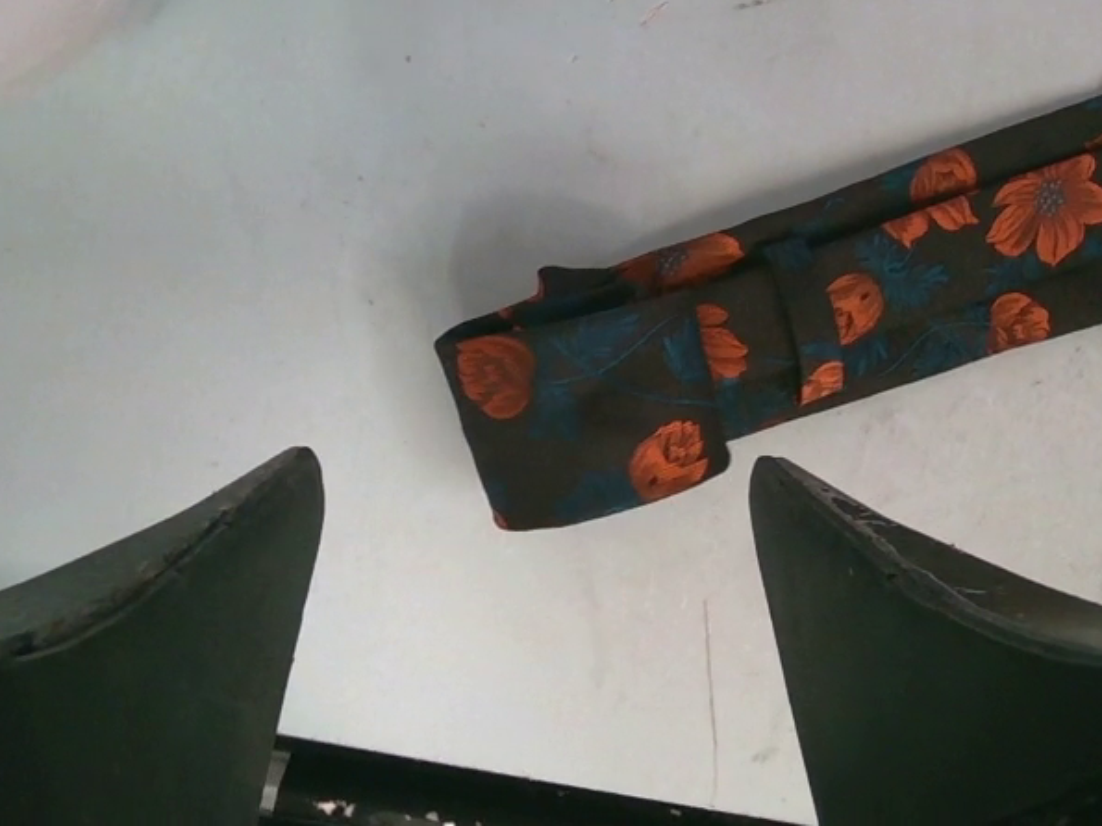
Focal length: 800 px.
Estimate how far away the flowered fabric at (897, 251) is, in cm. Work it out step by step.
True size ≈ 6.5 cm
Endpoints: (875, 178), (936, 373)
Size in the image = √((936 - 875)² + (373 - 178)²) = 204 px
Distance from the camera = focal length · true size / size in the image = 800 · 6.5 / 204 = 25.5 cm
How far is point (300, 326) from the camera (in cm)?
24.1
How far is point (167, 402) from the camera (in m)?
0.240
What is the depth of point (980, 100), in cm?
25.1
